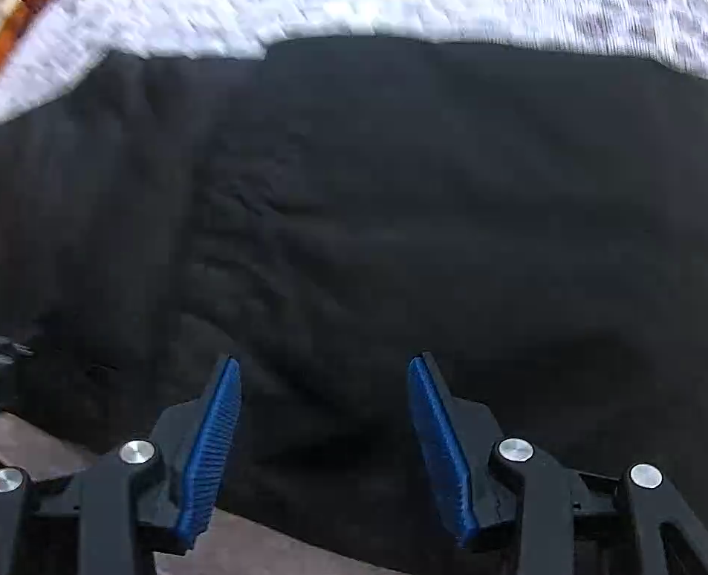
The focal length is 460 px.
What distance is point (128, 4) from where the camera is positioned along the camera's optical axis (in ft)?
1.24

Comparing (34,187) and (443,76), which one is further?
(34,187)

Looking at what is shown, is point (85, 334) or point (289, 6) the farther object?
point (289, 6)

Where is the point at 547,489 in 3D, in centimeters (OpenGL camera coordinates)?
(3.3, -3.5, -6.7)

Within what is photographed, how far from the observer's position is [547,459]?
0.247 feet

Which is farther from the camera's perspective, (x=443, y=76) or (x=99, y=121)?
(x=99, y=121)

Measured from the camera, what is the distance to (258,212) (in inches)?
7.46

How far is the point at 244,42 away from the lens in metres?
0.29

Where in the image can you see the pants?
[435,223]

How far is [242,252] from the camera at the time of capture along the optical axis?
18.9 centimetres

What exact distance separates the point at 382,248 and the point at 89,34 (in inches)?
17.33

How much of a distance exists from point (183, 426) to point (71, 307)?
0.17 metres

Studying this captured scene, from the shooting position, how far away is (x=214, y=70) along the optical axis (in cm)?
21.6

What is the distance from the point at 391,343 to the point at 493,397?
0.04 meters

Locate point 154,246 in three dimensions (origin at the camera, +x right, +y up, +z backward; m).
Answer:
(-0.095, 0.019, -0.204)

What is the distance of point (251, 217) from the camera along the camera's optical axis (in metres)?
0.19

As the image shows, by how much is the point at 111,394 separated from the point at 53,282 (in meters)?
0.08

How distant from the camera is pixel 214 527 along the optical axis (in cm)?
19.0
